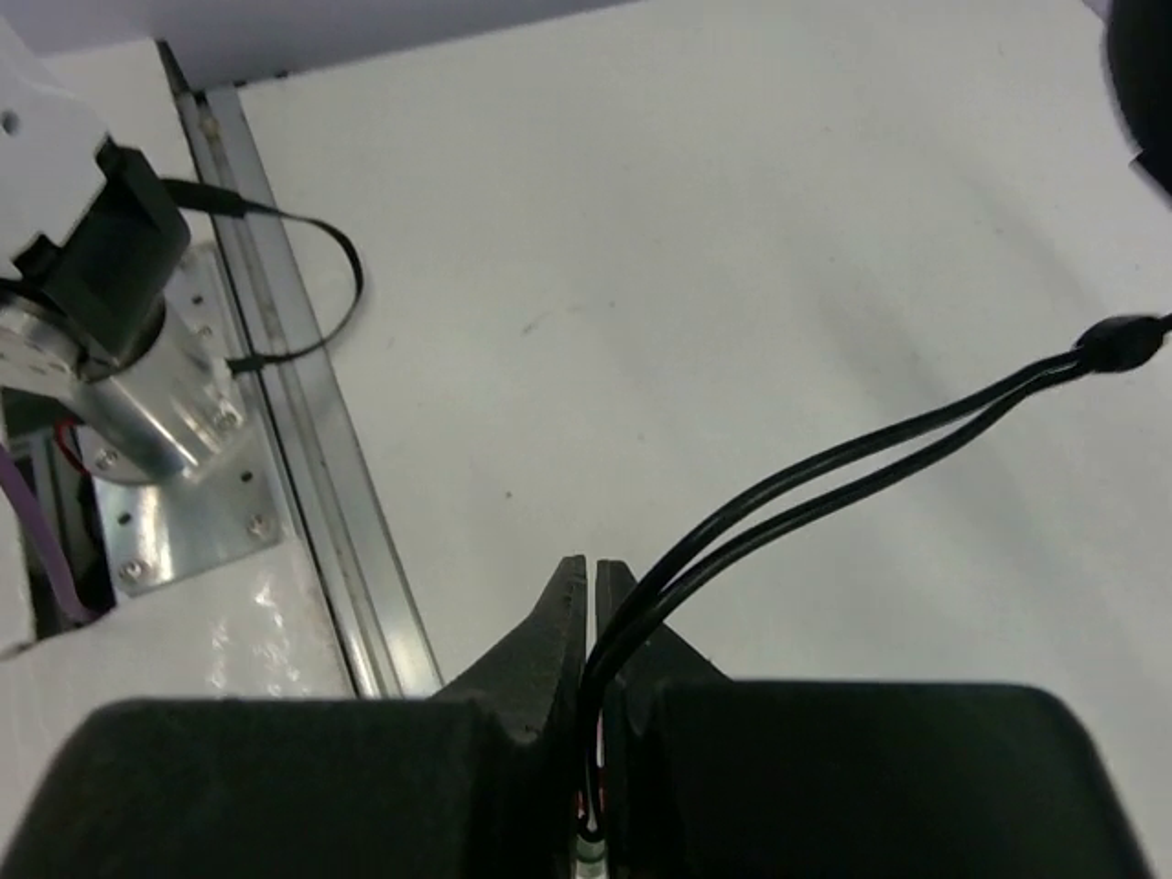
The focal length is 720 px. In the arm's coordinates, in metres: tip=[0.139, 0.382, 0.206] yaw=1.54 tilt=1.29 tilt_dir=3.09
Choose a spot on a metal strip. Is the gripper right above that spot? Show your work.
Metal strip: at (343, 526)
Spot straight below the gripper: (556, 690)
Gap right in the image ≈ -0.114 m
Gap up in the image ≈ 0.082 m
Image right, in the arm's axes = (cos(yaw), sin(yaw)) = (cos(1.54), sin(1.54)) = (0.031, 1.000)
Image up, in the arm's axes = (-sin(yaw), cos(yaw)) = (-1.000, 0.031)
Move = gap right × image right + gap up × image up = -0.114 × (0.031, 1.000) + 0.082 × (-1.000, 0.031) = (-0.086, -0.111) m
Goal = tip + move = (0.139, 0.382) + (-0.086, -0.111) = (0.053, 0.271) m
Length of the move = √((-0.086)² + (-0.111)²) = 0.140 m
Lined up (within 0.02 m)? 0.140 ≥ 0.02, so no
